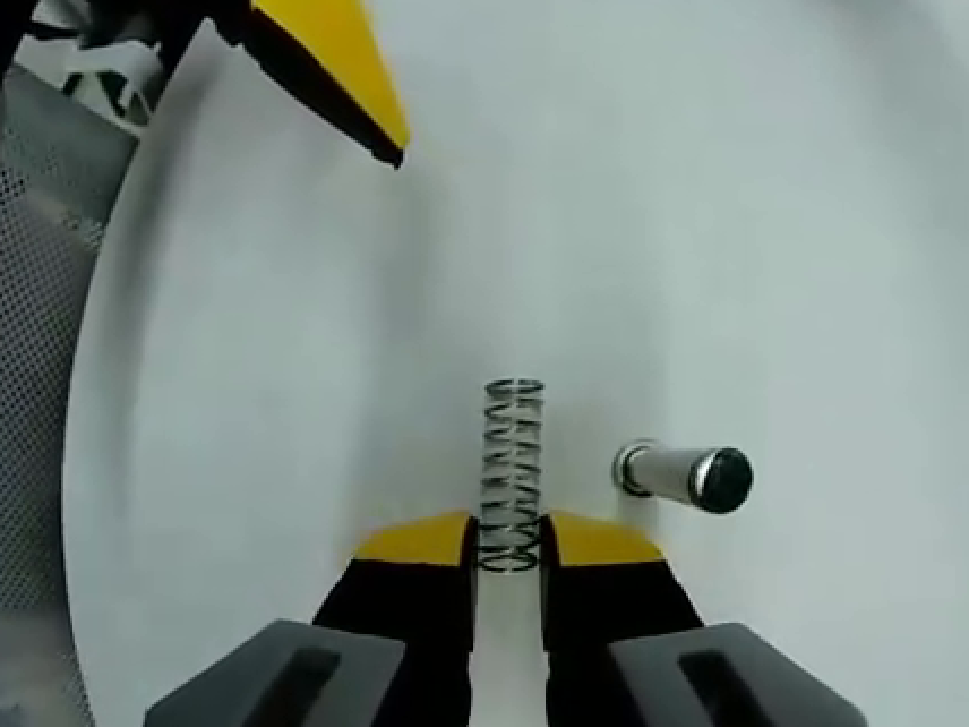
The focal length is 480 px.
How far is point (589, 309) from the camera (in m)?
0.140
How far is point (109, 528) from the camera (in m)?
0.122
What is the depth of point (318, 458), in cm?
13.0
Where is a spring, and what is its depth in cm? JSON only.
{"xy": [515, 445], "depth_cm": 12.6}
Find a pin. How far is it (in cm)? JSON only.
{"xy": [682, 474], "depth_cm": 7.9}
